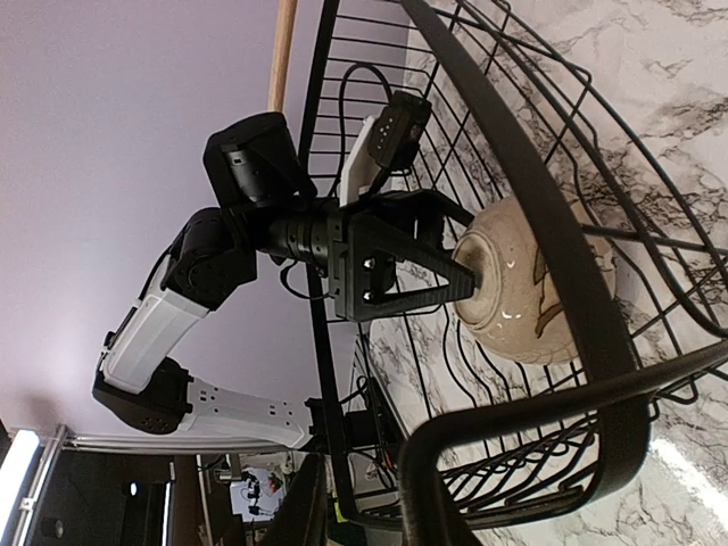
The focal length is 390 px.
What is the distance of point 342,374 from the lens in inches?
32.22

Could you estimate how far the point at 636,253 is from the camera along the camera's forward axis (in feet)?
0.614

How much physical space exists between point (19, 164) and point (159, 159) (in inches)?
11.12

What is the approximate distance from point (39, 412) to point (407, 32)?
1130 mm

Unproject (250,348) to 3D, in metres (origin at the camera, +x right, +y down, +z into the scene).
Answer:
(-0.202, 0.152, 0.739)

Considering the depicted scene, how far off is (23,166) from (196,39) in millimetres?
381

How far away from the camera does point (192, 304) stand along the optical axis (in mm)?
331

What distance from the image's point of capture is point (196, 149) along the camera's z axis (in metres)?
0.579

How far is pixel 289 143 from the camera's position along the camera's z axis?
0.290 metres

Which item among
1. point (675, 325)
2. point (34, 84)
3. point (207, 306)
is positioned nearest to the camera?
point (675, 325)

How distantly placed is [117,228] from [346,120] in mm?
433

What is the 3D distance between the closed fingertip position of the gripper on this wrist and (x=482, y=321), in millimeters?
136

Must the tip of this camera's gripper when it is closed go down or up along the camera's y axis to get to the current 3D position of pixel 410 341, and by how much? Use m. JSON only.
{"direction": "down", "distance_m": 0.048}

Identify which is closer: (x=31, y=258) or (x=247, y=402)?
(x=247, y=402)

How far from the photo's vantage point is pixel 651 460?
0.167 m

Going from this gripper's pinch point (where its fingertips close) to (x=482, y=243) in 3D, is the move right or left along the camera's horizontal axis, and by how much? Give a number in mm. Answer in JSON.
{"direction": "right", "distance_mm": 69}

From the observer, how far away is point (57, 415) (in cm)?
73.0

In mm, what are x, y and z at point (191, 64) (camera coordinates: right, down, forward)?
(-257, -325, 524)

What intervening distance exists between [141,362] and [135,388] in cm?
4.9

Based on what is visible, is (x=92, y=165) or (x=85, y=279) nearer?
(x=92, y=165)

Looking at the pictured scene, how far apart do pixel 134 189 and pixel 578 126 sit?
0.629 metres

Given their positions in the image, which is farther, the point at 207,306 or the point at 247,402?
the point at 247,402

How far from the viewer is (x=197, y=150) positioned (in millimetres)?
580

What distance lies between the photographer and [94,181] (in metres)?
0.552

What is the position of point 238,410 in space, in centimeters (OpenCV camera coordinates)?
(-15.9, 19.1, 50.0)

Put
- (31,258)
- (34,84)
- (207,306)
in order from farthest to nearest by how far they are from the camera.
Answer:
(31,258) > (34,84) > (207,306)

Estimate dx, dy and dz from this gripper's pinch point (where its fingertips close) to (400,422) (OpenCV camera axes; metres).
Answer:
(0.072, 0.187, 0.490)
